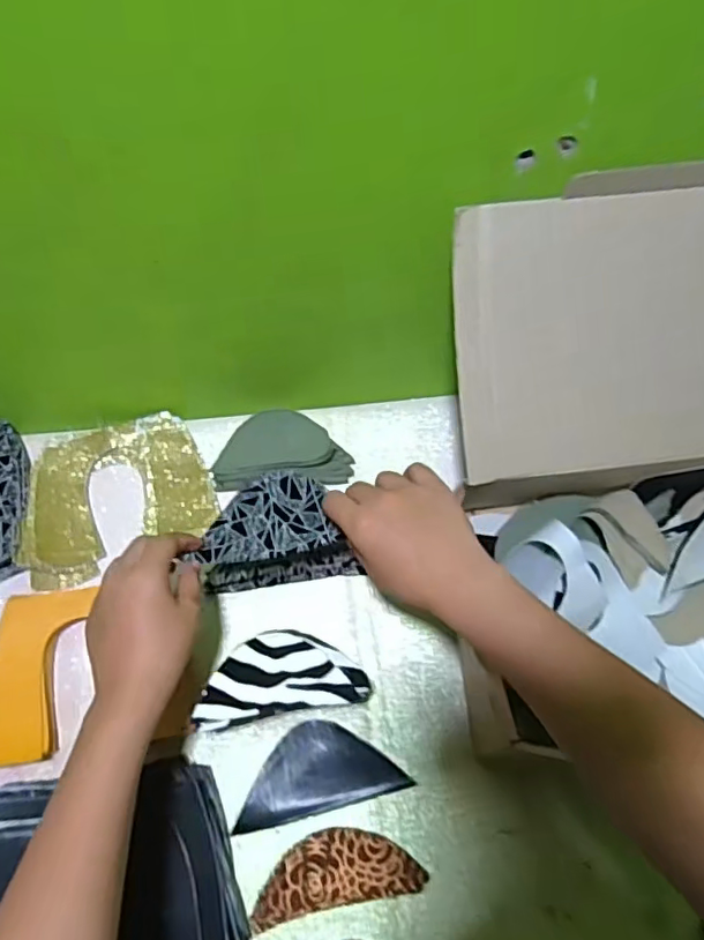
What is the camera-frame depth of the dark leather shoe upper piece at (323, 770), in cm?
49.7
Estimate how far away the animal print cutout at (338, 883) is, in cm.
46.4
